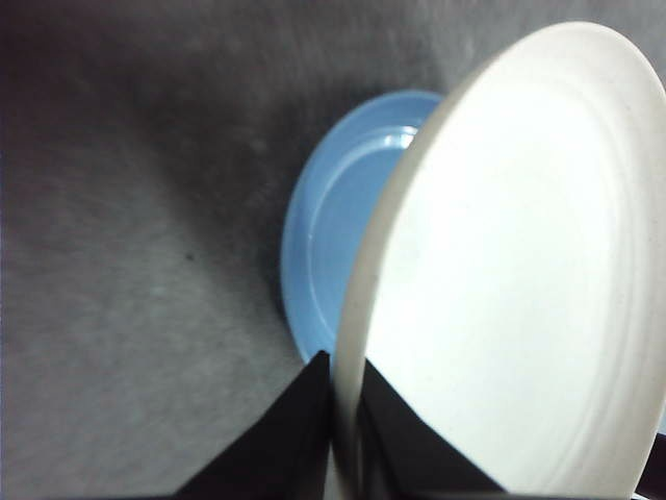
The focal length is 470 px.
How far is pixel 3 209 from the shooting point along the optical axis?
0.193 metres

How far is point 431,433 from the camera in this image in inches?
3.26

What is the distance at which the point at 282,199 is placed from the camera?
26.4 cm

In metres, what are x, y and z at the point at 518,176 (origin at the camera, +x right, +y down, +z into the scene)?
(0.067, -0.028, 0.177)

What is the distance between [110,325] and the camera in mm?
218

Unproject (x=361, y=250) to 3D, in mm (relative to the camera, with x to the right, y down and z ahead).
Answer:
(4, 0, 100)

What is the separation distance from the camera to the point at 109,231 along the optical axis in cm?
21.6

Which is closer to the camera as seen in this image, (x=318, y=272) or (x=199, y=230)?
(x=199, y=230)

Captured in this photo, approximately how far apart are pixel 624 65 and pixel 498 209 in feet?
0.212

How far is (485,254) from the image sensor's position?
0.174 meters

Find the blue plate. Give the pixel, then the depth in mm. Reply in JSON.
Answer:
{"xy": [327, 228], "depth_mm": 272}

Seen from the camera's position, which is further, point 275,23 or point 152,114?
point 275,23

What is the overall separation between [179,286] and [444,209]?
143mm

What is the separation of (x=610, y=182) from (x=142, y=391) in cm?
23.6

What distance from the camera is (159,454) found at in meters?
0.232

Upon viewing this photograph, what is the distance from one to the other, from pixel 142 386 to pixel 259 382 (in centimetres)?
6.1

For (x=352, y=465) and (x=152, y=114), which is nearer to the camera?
(x=352, y=465)

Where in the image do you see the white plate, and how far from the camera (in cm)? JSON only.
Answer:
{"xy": [520, 281], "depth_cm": 19.3}

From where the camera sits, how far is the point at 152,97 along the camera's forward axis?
0.737ft
